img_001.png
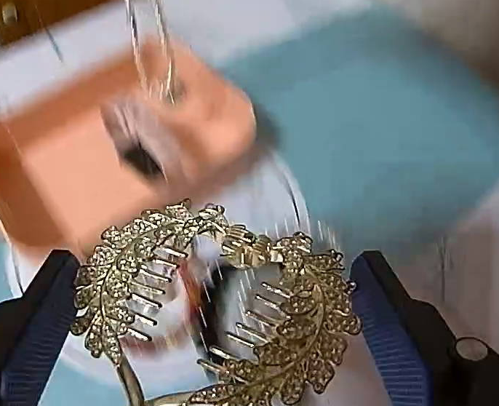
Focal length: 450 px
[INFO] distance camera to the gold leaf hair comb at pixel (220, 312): 25.9 cm
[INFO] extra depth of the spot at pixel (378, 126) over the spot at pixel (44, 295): 24.9 cm
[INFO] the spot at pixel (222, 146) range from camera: 32.4 cm
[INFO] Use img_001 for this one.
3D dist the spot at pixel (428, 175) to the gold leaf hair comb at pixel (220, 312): 18.2 cm
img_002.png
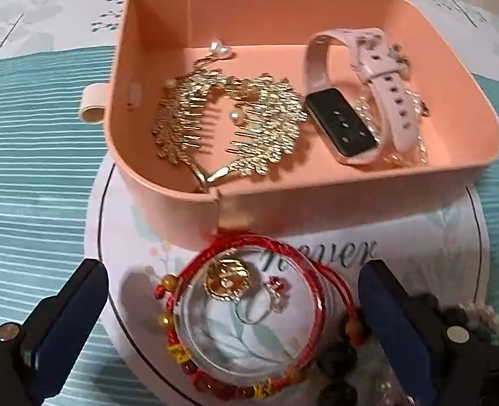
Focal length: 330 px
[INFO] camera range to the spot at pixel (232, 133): 16.1 cm
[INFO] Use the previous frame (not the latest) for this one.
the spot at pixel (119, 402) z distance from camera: 22.9 cm
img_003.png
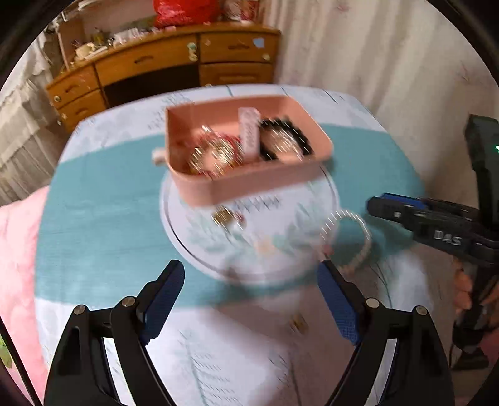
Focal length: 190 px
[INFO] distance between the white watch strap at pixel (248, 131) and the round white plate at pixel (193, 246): 12.4 cm
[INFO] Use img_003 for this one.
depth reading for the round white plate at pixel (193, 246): 17.4 cm
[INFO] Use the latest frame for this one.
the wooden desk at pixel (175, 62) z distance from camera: 59.9 cm
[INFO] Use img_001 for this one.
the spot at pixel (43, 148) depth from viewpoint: 31.7 cm
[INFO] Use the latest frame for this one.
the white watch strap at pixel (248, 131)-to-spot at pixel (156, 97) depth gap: 11.7 cm
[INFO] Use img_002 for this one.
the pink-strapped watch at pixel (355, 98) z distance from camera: 18.1 cm
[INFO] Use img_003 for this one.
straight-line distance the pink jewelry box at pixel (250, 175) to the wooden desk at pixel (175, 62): 81.0 cm
